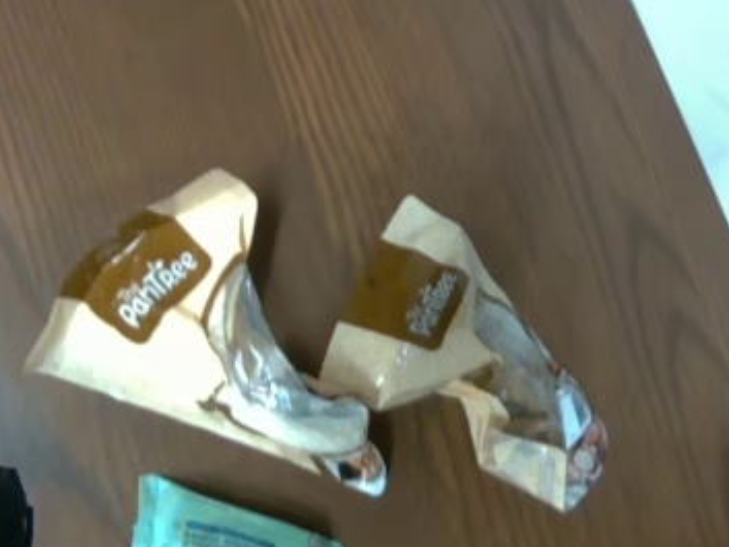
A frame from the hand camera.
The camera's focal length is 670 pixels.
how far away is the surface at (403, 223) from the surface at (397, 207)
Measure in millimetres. In the real scene, the surface at (397, 207) and the surface at (403, 223) are separated by 13 mm, point to point.
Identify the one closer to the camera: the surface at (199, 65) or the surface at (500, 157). For the surface at (199, 65) versus the surface at (500, 157), closer to the camera is the surface at (199, 65).
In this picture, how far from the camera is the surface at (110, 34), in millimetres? The surface at (110, 34) is at a depth of 415 mm.
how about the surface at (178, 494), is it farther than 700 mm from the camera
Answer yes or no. no
